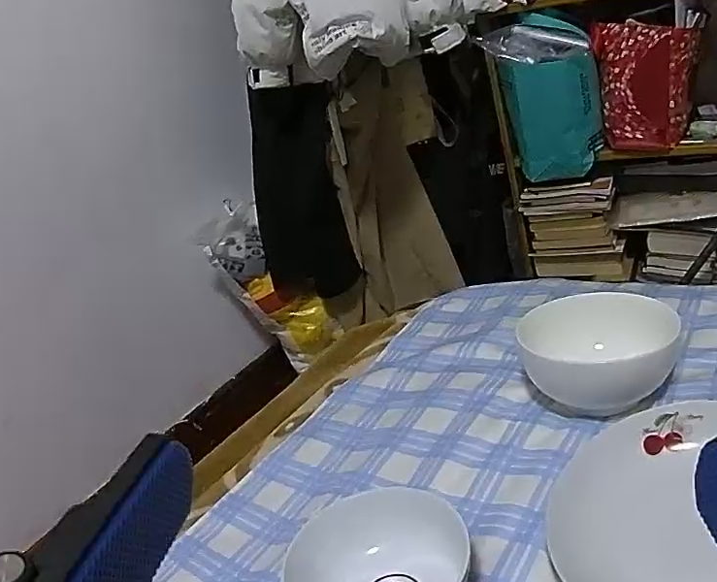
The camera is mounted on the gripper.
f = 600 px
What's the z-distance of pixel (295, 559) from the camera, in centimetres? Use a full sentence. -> Pixel (295, 559) lies at roughly 33.9 cm from the camera.
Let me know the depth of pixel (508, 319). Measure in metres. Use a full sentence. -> From where the picture was taken, pixel (508, 319) is about 0.614 m away.
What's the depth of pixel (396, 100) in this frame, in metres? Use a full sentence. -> The range from the camera to pixel (396, 100) is 1.184 m.
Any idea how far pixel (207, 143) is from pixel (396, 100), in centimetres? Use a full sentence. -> A straight line from pixel (207, 143) to pixel (396, 100) would be 43.8 cm long.
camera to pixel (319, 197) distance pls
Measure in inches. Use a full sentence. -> Pixel (319, 197) appears at a camera distance of 46.6 in.
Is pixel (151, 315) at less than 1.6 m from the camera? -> Yes.
